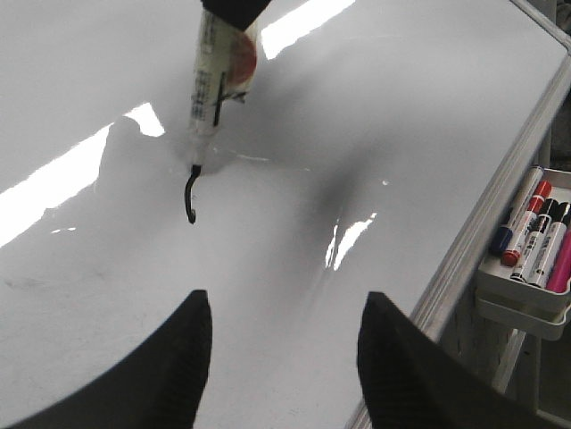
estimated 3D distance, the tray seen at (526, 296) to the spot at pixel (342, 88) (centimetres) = 28
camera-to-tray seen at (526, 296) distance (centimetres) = 43
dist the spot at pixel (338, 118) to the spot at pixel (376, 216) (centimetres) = 7
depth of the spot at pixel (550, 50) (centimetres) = 46
